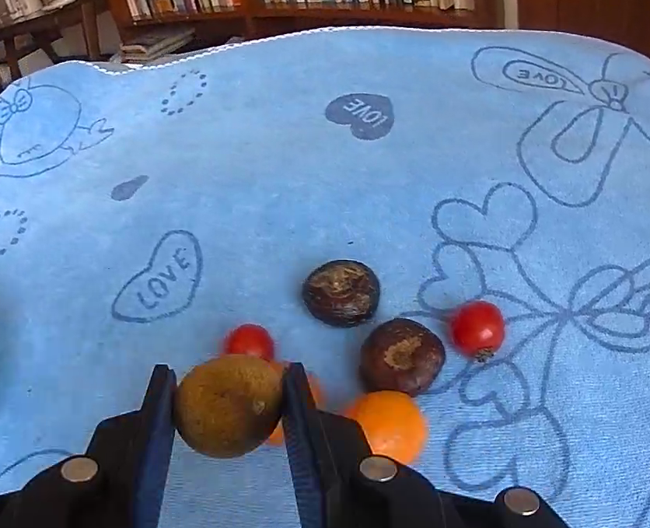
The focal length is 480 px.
Give me the depth of the spot at column 375, row 218. Reply in plain English.

The spot at column 375, row 218 sits 12.4 in from the camera.

Find the distance between the spot at column 67, row 365 and the camera. Reply in plain English.

Relative to the camera, the spot at column 67, row 365 sits at a depth of 10.0 in.

which of the spot at column 495, row 1 and the spot at column 155, row 269 does the camera see from farther away
Reply in plain English.

Comparing the spot at column 155, row 269 and the spot at column 495, row 1, the more distant object is the spot at column 495, row 1.

Does the spot at column 258, row 216 lie farther from the camera than the spot at column 71, row 58? Yes or no?

no

What's the depth to the spot at column 139, row 445? Reply in plain English.

The depth at the spot at column 139, row 445 is 3.2 in.

Next, the distance between the spot at column 139, row 445 and the spot at column 375, row 218. Reply in plain English.

Straight-line distance, the spot at column 139, row 445 to the spot at column 375, row 218: 9.9 in.

